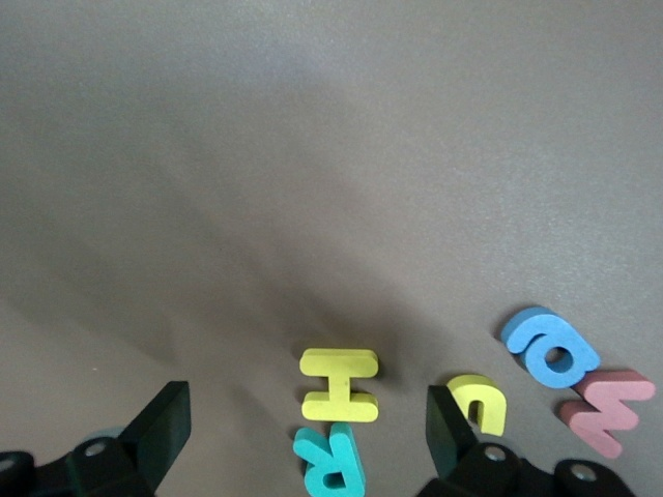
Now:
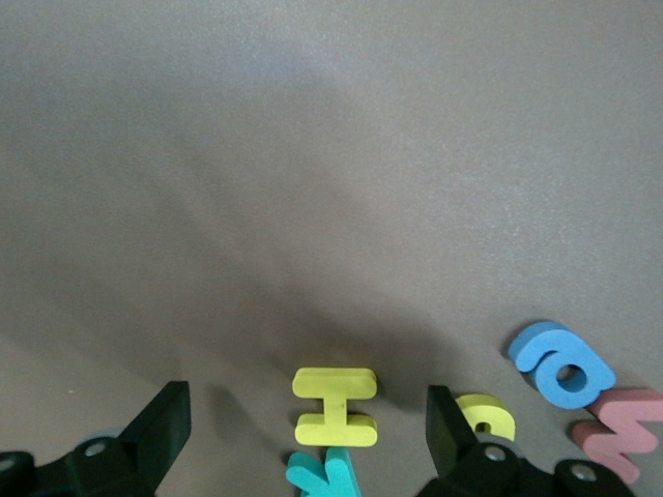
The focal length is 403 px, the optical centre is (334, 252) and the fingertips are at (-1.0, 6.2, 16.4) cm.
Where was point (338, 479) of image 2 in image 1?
[341, 453]
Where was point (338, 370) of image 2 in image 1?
[342, 350]
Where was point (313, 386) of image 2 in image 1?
[319, 365]
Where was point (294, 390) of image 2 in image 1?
[301, 369]
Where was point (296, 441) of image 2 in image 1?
[303, 416]
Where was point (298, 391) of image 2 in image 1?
[305, 370]
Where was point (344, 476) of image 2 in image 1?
[347, 450]
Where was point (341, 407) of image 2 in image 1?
[345, 385]
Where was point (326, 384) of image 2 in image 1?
[331, 364]
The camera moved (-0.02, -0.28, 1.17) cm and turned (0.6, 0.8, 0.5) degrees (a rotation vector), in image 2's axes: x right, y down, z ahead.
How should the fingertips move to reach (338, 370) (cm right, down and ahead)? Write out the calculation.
In image 1: (342, 350)
Lens distortion: small
Corrected for the turn = (342, 350) rotated by (-0.6, -0.8, -0.5) degrees = (337, 354)
Shift in y = 354 − 370 = -16 px
Pixels from centre = 354 − 252 = 102 px
Depth = (focal length × move down − pixels from centre × move ahead) ÷ shift = (403 × (-0.28) − 102 × 1.17) ÷ (-16) = (-112.84 − 119.34) ÷ (-16) = -232.18 ÷ (-16) = 14.5 cm
Right of the camera = (x − centre x) × depth ÷ focal length = (338 − 334) × 14.5 ÷ 403 = 0.1 cm
Down from the camera = (y − centre y) × depth ÷ focal length = (370 − 252) × 14.5 ÷ 403 = 4.2 cm
Offset = (right, down, depth) − fingertips = (0.1, 4.2, 14.5) − (-1.0, 6.2, 16.4) = (1.1, -2.0, -1.9) cm
Is that point where the fingertips would close? no
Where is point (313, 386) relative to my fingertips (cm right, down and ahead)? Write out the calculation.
In image 1: (319, 365)
Lens distortion: small
Corrected for the turn = (319, 365) rotated by (-0.6, -0.8, -0.5) degrees = (314, 370)
Shift in y = 370 − 386 = -16 px
Pixels from centre = 370 − 252 = 118 px
Depth = (focal length × move down − pixels from centre × move ahead) ÷ shift = (403 × (-0.28) − 118 × 1.17) ÷ (-16) = (-112.84 − 138.06) ÷ (-16) = -250.9 ÷ (-16) = 15.7 cm
Right of the camera = (x − centre x) × depth ÷ focal length = (313 − 334) × 15.7 ÷ 403 = -0.8 cm
Down from the camera = (y − centre y) × depth ÷ focal length = (386 − 252) × 15.7 ÷ 403 = 5.2 cm
Offset = (right, down, depth) − fingertips = (-0.8, 5.2, 15.7) − (-1.0, 6.2, 16.4) = (0.2, -1.0, -0.7) cm
Is that point where the fingertips would close? maybe
